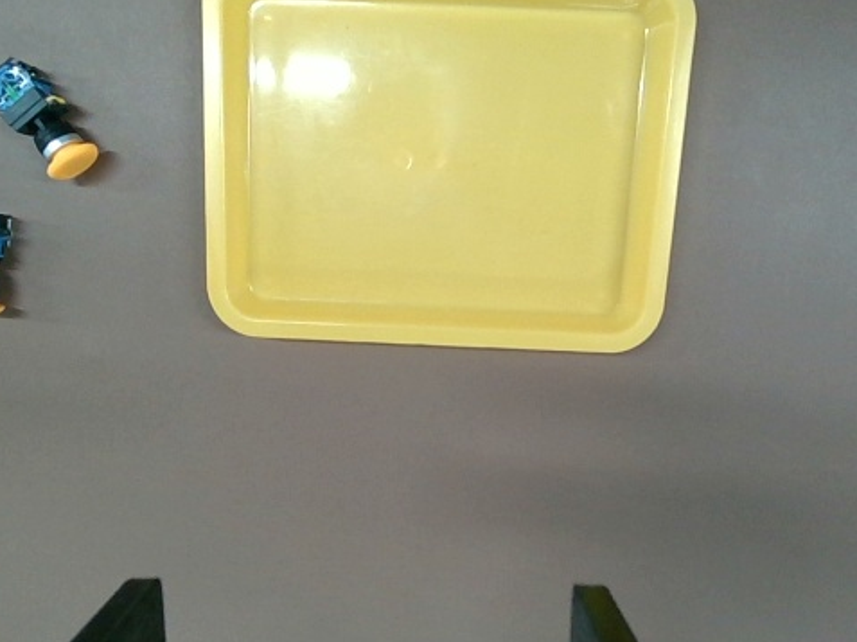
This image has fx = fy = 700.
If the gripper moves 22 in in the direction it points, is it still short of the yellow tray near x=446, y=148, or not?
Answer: no
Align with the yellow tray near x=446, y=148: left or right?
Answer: right
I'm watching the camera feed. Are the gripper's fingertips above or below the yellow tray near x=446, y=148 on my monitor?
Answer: below
